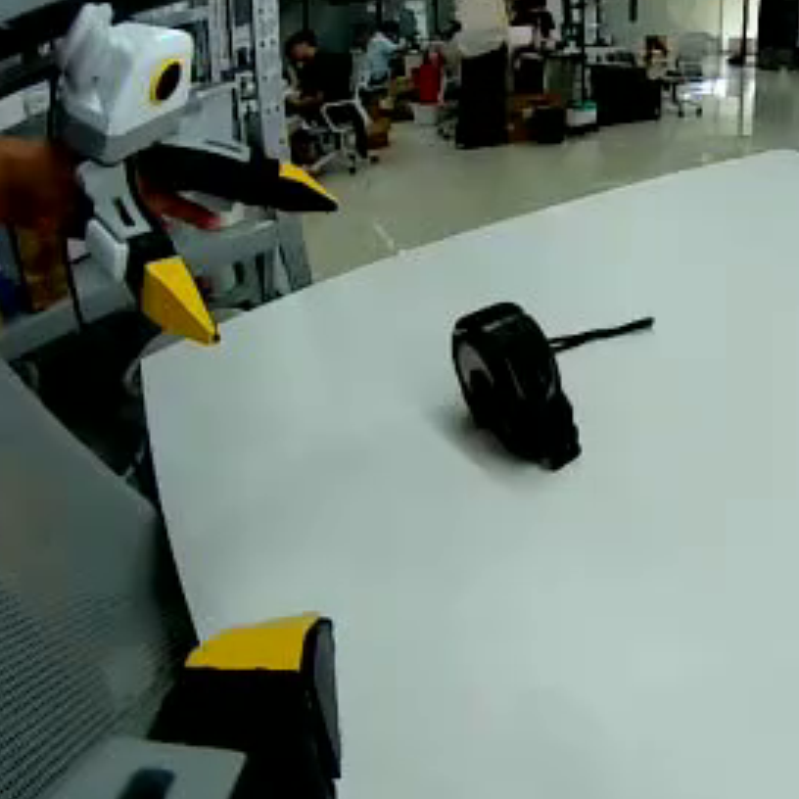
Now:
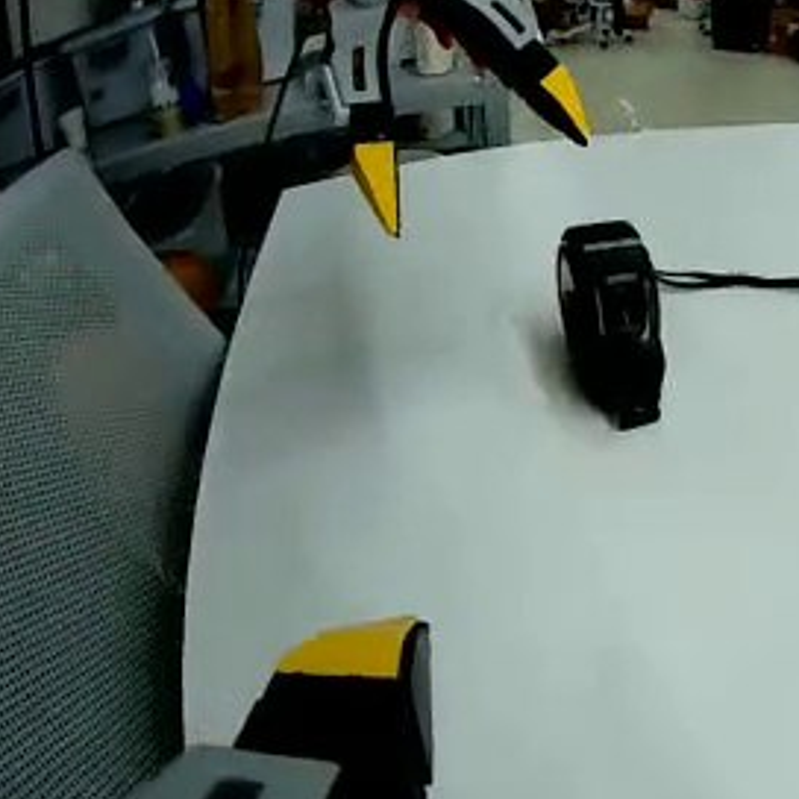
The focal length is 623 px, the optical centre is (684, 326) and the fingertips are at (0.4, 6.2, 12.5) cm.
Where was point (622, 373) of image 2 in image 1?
[542, 426]
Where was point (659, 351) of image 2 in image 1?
[565, 400]
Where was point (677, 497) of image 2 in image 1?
[610, 521]
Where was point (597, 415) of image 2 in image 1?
[528, 466]
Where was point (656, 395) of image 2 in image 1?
[575, 435]
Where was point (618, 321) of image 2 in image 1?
[535, 382]
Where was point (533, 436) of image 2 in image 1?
[473, 499]
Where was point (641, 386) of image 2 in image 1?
[562, 431]
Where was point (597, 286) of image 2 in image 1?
[507, 358]
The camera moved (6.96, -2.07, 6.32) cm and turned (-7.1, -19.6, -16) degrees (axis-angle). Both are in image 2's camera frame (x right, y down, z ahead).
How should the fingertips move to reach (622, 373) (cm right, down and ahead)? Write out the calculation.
In image 1: (542, 426)
Lens distortion: small
With the camera's turn undone = (542, 426) rotated by (7.1, 19.6, 16) degrees = (745, 335)
Parallax in x = 745 - 622 = 123 px
Pixels from centre = 745 - 684 = 61 px
Depth = (focal length × move right - pixels from centre × move ahead) / parallax = (623 × 6.96 - 61 × 6.32) / 123 = (4336.08 - 385.52) / 123 = 3950.56 / 123 = 32.1 cm
Right of the camera = (x - centre x) × depth / focal length = (622 - 684) × 32.1 / 623 = -3.2 cm
Down from the camera = (y - centre y) × depth / focal length = (373 - 326) × 32.1 / 623 = 2.4 cm
Offset = (right, down, depth) - fingertips = (-3.2, 2.4, 32.1) - (0.4, 6.2, 12.5) = (-3.6, -3.8, 19.6) cm
Would the fingertips close on that exact spot? no
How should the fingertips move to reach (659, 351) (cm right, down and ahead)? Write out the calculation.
In image 1: (565, 400)
Lens distortion: small
With the camera's turn undone = (565, 400) rotated by (7.1, 19.6, 16) degrees = (773, 317)
Parallax in x = 773 - 659 = 114 px
Pixels from centre = 773 - 684 = 89 px
Depth = (focal length × move right - pixels from centre × move ahead) / parallax = (623 × 6.96 - 89 × 6.32) / 114 = (4336.08 - 562.48) / 114 = 3773.6 / 114 = 33.1 cm
Right of the camera = (x - centre x) × depth / focal length = (659 - 684) × 33.1 / 623 = -1.3 cm
Down from the camera = (y - centre y) × depth / focal length = (351 - 326) × 33.1 / 623 = 1.3 cm
Offset = (right, down, depth) - fingertips = (-1.3, 1.3, 33.1) - (0.4, 6.2, 12.5) = (-1.7, -4.9, 20.6) cm
Would the fingertips close on that exact spot? no
